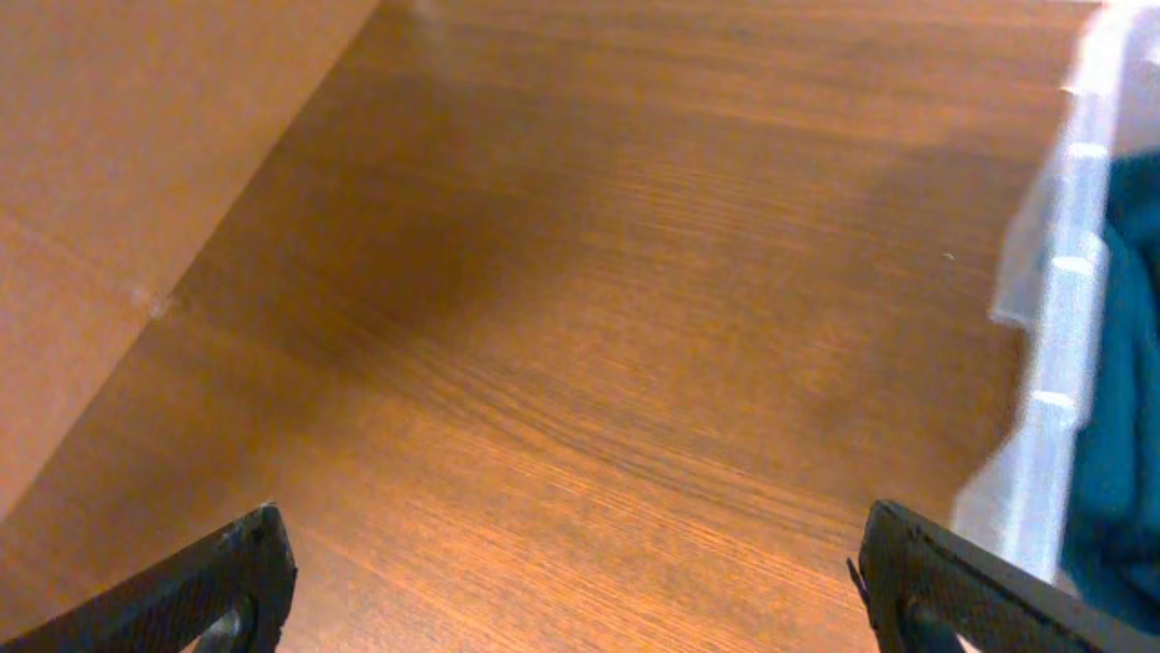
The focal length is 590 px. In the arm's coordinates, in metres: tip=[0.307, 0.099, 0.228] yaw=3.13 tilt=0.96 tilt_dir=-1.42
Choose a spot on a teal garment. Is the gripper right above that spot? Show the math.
Teal garment: pixel (1113, 506)
Where the gripper would land: (684, 605)
Offset right in the image ≈ 0.157 m
Offset up in the image ≈ 0.026 m
Image right, in the arm's axes = (cos(yaw), sin(yaw)) = (cos(3.13), sin(3.13)) = (-1.000, 0.012)
Image up, in the arm's axes = (-sin(yaw), cos(yaw)) = (-0.012, -1.000)
Move = offset right · image right + offset up · image up = 0.157 · (-1.000, 0.012) + 0.026 · (-0.012, -1.000) = (-0.157, -0.024) m
New position = tip + move = (0.307, 0.099) + (-0.157, -0.024) = (0.150, 0.075) m
Distance to move = √((-0.157)² + (-0.024)²) = 0.159 m
Lined up (within 0.02 m)? 0.159 ≥ 0.02, so no
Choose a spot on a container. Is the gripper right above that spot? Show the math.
Container: pixel (1053, 263)
Where the gripper would land: (684, 605)
Offset right in the image ≈ 0.144 m
Offset up in the image ≈ 0.099 m
Image right, in the arm's axes = (cos(yaw), sin(yaw)) = (cos(3.13), sin(3.13)) = (-1.000, 0.012)
Image up, in the arm's axes = (-sin(yaw), cos(yaw)) = (-0.012, -1.000)
Move = offset right · image right + offset up · image up = 0.144 · (-1.000, 0.012) + 0.099 · (-0.012, -1.000) = (-0.145, -0.097) m
New position = tip + move = (0.307, 0.099) + (-0.145, -0.097) = (0.162, 0.002) m
Distance to move = √((-0.145)² + (-0.097)²) = 0.174 m
Lined up (within 0.02 m)? 0.174 ≥ 0.02, so no
